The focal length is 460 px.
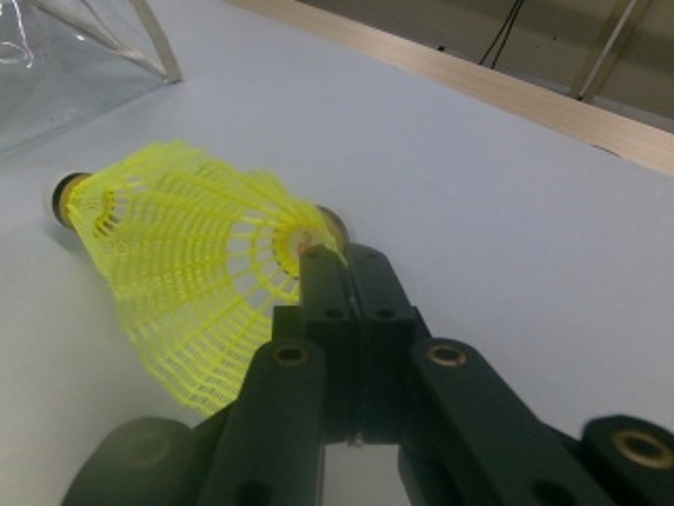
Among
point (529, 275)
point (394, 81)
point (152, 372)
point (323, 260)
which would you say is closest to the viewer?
point (323, 260)

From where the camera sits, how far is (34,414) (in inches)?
5.84

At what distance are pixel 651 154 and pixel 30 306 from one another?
1.303ft

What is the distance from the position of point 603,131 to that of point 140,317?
0.354m

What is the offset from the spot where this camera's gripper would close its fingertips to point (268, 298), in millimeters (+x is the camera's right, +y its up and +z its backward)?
(-24, -10, -51)

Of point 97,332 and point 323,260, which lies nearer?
point 323,260

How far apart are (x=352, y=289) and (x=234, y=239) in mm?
81

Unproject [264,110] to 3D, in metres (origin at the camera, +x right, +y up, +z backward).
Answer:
(-0.048, 0.092, -0.293)

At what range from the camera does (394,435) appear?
0.083 m

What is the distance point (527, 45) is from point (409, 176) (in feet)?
4.140

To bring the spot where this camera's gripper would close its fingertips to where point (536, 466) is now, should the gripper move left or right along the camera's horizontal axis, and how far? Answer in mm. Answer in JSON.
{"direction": "right", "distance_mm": 23}

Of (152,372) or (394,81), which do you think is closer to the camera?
(152,372)

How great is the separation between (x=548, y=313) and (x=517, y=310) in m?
0.014

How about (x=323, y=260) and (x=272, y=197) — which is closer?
(x=323, y=260)

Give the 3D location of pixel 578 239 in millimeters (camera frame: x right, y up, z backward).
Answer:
(121, 7, -241)

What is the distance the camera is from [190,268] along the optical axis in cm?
16.1

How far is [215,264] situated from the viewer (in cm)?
16.3

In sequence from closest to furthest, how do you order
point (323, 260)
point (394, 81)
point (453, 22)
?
point (323, 260)
point (394, 81)
point (453, 22)

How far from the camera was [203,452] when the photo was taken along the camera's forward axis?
57mm

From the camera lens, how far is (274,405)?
2.38 inches

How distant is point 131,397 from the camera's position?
0.157 m

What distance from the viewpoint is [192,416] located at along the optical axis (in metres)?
0.154

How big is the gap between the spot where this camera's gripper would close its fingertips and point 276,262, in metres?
0.057

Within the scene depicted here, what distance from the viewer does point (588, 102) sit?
131.2cm

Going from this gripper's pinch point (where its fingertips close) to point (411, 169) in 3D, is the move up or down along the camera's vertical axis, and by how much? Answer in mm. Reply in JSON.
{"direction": "up", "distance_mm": 54}

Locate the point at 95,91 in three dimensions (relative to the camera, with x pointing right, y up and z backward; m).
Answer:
(-0.158, 0.106, -0.286)

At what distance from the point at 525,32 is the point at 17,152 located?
53.83 inches
